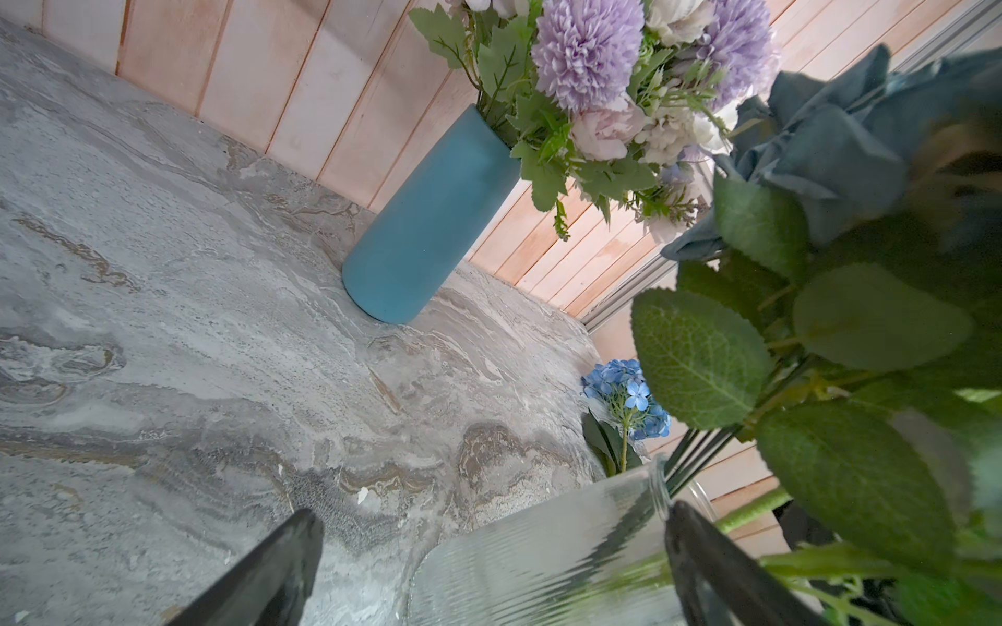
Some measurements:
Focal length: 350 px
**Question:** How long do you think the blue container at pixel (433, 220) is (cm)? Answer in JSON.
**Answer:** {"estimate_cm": 20.7}

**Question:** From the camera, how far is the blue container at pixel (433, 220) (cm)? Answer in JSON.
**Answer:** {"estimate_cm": 32.5}

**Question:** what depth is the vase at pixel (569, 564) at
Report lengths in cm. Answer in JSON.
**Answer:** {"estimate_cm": 19.3}

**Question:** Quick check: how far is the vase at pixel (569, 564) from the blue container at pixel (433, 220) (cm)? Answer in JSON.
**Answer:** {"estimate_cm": 26.8}

